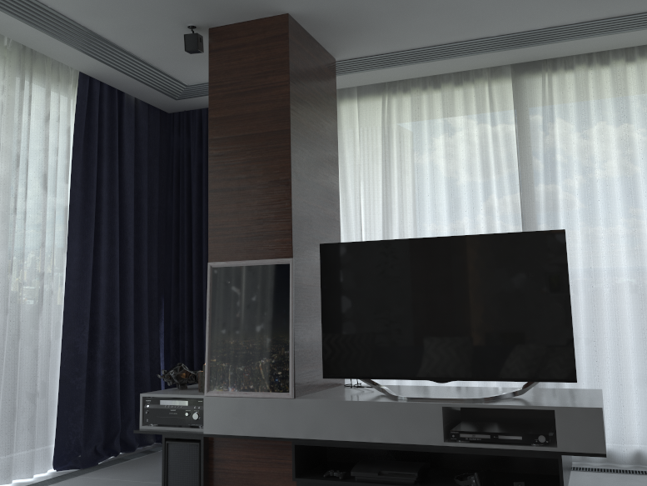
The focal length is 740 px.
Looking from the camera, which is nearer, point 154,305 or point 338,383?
point 338,383

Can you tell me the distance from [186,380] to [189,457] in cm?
51

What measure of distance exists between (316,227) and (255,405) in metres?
1.05

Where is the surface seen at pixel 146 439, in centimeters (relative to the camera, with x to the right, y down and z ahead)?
(-129, 143, 539)

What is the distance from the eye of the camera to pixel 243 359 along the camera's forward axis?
12.6 feet

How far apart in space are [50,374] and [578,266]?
339 centimetres

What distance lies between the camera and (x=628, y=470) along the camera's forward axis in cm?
445

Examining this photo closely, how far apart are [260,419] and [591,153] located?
270 centimetres

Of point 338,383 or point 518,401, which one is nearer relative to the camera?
point 518,401

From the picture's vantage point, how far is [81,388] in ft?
15.4

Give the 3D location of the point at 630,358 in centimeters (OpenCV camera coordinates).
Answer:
(187, 70, 464)

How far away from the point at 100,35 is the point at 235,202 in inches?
51.4

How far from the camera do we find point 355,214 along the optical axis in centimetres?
532

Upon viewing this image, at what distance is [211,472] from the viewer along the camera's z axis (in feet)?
12.7

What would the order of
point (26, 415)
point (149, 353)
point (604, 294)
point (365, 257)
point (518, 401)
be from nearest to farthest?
1. point (518, 401)
2. point (365, 257)
3. point (26, 415)
4. point (604, 294)
5. point (149, 353)

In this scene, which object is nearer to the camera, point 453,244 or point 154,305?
point 453,244

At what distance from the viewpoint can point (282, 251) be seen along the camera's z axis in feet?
12.6

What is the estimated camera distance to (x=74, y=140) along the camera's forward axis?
474cm

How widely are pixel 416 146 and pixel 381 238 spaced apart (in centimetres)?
70

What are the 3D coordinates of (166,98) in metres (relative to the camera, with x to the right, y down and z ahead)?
(-1.18, -1.08, 5.43)

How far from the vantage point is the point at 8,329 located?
4194 mm

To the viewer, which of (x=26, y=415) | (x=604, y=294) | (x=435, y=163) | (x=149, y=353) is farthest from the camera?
(x=149, y=353)

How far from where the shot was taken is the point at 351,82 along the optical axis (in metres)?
5.20
